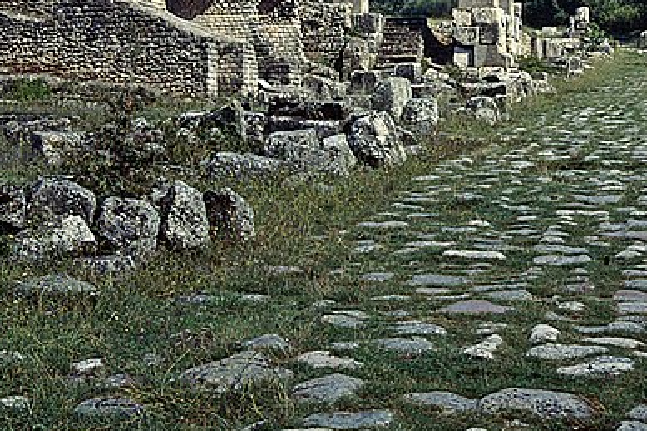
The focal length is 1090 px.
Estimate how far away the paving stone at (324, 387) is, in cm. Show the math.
Edge pixels: (296, 399), (362, 380)
Actual size ≈ 28.7 cm
Size in pixels = √((362 - 296)² + (399 - 380)²) = 69 px
Depth = focal length × actual size / size in pixels = 1090 × 28.7 / 69 = 453.4 cm
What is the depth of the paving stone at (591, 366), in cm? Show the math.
Edge pixels: (557, 368), (634, 367)
Actual size ≈ 32.5 cm
Size in pixels = √((634 - 557)² + (368 - 367)²) = 77 px
Depth = focal length × actual size / size in pixels = 1090 × 32.5 / 77 = 460.1 cm
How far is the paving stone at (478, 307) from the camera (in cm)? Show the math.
Edge pixels: (441, 308), (508, 308)
Actual size ≈ 35.6 cm
Size in pixels = 508 - 441 = 67 px
Depth = focal length × actual size / size in pixels = 1090 × 35.6 / 67 = 579.2 cm
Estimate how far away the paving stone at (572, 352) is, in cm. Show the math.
Edge pixels: (527, 351), (604, 354)
Actual size ≈ 34.3 cm
Size in pixels = √((604 - 527)² + (354 - 351)²) = 77 px
Depth = focal length × actual size / size in pixels = 1090 × 34.3 / 77 = 485.5 cm
